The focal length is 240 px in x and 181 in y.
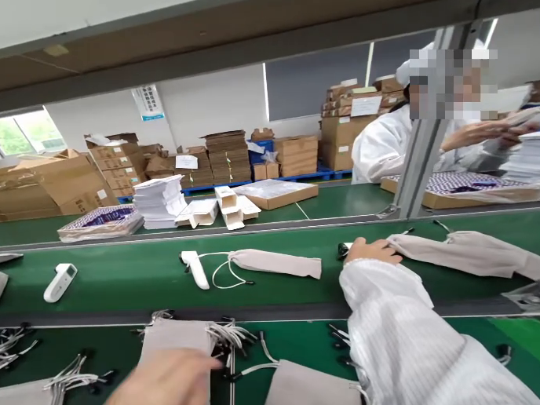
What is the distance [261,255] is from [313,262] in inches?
3.98

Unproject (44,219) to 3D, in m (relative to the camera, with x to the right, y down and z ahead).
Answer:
(-1.091, 0.091, 0.982)

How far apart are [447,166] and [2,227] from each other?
1.990 metres

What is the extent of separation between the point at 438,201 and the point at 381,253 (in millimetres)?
403

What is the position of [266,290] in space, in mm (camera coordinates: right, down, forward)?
(-4, 211, 427)

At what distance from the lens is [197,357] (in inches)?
6.65

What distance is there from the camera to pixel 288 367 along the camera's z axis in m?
0.256

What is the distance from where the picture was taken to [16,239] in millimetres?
937

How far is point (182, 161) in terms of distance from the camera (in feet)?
10.189

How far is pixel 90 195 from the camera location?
1.220 metres

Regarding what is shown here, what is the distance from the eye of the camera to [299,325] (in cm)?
33.0

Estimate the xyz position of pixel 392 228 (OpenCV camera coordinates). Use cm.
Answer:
(31.3, 9.8, 72.7)

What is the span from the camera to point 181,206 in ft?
2.513

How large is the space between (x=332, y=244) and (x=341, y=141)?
119.29 inches

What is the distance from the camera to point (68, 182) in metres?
1.054

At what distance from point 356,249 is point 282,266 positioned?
13.5 cm

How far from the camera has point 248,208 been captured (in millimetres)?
716
